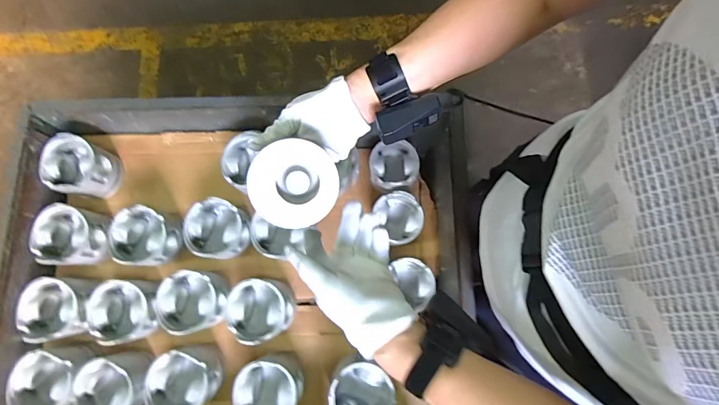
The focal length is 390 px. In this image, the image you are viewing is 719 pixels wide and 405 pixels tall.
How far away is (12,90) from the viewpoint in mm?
1336

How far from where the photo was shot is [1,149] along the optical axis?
1328 mm

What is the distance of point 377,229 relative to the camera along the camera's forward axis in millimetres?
424

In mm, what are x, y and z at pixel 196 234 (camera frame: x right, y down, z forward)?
(-263, 51, 622)

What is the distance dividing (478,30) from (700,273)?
29.3 centimetres

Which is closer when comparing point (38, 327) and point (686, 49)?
point (686, 49)

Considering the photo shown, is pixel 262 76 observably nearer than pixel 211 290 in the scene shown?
No

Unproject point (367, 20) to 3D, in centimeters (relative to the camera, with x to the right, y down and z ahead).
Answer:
(2.8, -66.2, 140.9)

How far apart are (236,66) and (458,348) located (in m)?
1.31

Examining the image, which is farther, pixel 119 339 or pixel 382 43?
pixel 382 43

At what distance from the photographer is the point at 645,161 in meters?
0.20

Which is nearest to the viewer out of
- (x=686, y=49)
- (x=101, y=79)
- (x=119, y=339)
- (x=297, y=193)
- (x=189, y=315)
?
(x=686, y=49)

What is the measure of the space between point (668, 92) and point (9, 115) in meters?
1.80

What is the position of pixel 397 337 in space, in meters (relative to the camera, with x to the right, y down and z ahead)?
(0.034, 0.123, 0.354)

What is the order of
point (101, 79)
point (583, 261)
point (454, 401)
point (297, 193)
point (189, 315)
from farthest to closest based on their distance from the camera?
1. point (101, 79)
2. point (189, 315)
3. point (297, 193)
4. point (454, 401)
5. point (583, 261)

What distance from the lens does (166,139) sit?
71.4 centimetres

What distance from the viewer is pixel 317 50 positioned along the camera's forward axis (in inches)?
54.00

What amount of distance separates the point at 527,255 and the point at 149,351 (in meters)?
0.61

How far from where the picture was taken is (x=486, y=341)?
382 mm

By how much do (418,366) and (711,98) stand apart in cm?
27.5

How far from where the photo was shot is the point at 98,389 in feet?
1.93

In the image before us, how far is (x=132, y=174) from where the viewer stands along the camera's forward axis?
699 millimetres

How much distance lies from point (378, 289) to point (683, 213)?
0.845 ft
